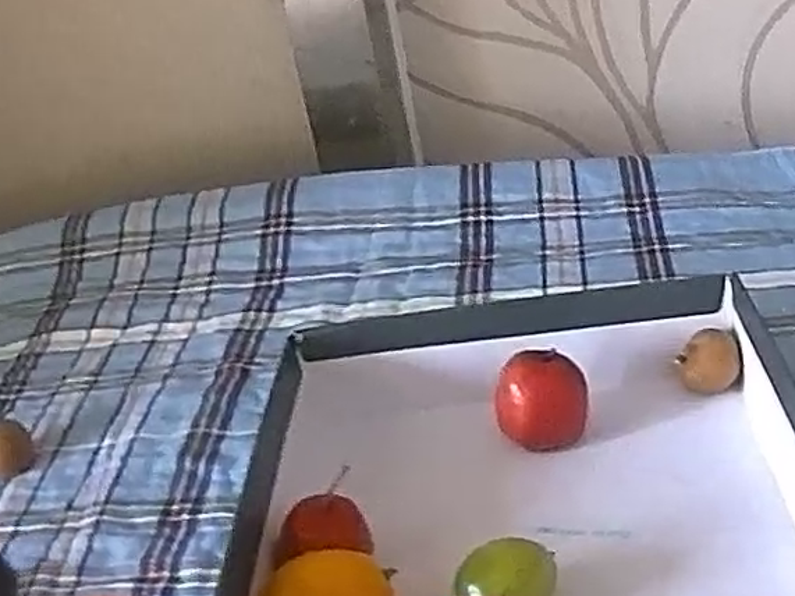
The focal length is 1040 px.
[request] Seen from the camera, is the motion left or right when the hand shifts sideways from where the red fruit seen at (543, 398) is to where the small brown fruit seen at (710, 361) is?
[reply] right
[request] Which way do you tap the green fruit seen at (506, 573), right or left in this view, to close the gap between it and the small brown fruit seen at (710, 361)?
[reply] right
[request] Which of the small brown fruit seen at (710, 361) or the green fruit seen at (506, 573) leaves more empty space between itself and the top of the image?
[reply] the green fruit
